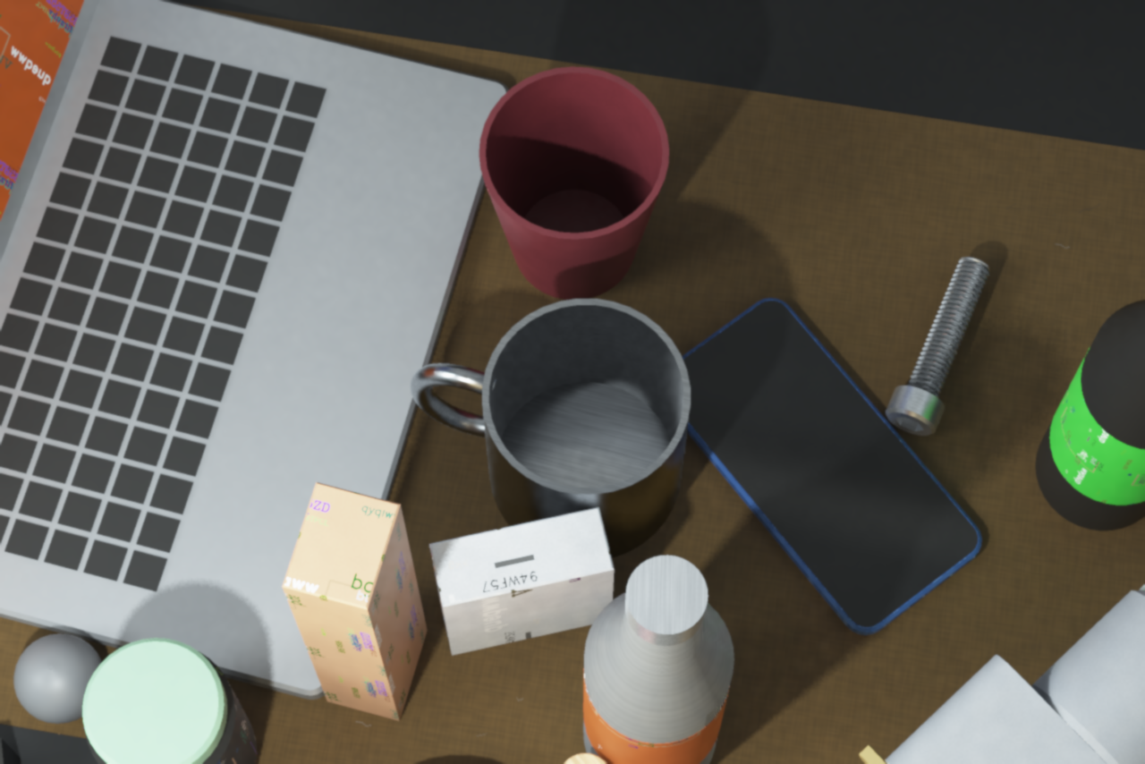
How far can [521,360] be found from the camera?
1151mm

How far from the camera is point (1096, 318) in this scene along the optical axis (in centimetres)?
122.6

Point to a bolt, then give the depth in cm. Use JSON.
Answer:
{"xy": [938, 352], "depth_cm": 119.9}

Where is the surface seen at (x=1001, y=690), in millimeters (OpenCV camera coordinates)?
(167, 120, 1002)

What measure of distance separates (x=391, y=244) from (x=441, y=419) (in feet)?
0.332

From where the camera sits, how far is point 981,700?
100.2 centimetres

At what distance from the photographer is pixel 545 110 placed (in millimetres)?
1180

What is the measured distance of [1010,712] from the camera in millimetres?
999

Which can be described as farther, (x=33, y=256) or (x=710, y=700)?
(x=33, y=256)

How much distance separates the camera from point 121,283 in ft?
4.000

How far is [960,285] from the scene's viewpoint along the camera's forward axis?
3.973 ft

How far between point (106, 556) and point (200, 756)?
153 mm

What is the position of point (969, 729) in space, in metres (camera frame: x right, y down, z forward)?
(0.154, 0.135, 1.000)

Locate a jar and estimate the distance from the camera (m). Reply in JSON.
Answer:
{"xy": [165, 708], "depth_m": 1.056}

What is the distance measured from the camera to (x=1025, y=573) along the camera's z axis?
46.56 inches

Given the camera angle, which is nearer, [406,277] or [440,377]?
[440,377]

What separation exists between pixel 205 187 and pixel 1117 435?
0.450 m

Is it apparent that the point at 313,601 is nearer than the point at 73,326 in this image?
Yes

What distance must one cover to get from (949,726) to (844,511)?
19.8 centimetres
